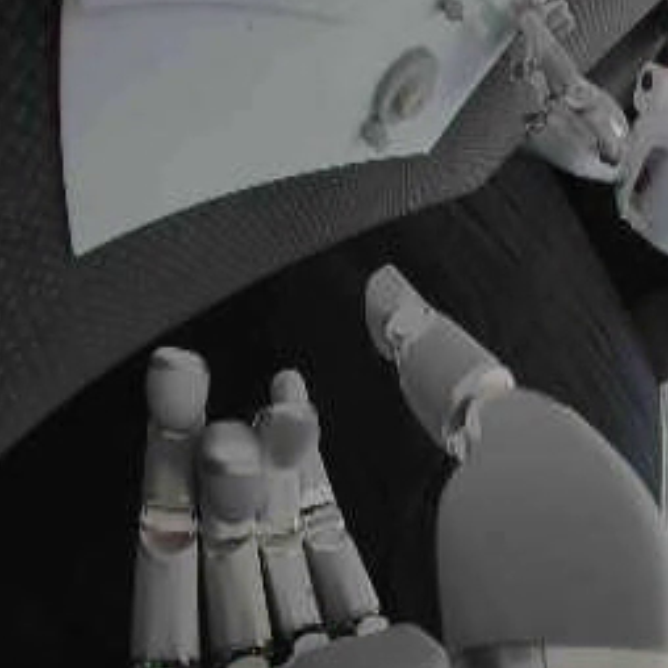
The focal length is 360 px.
The 3D distance between the spot at column 377, row 119 and the spot at column 461, row 43 comes to 10 cm.
Of the spot at column 203, row 109 and the spot at column 266, row 259, the one with the larger depth is the spot at column 266, row 259.
The spot at column 266, row 259 and the spot at column 180, row 293 are 11 cm apart.
Comparing how far the spot at column 366, row 180 and the spot at column 461, row 43 are from the camera, the farther is the spot at column 366, row 180.
The distance between the lens and the spot at column 377, row 119 is 29 cm.
The spot at column 330, row 151 lies at roughly 29 cm from the camera.
In this image, the depth of the spot at column 180, row 293 is roughly 29 cm.
A straight line from the spot at column 366, row 180 to the spot at column 203, row 109 would be 26 cm long.
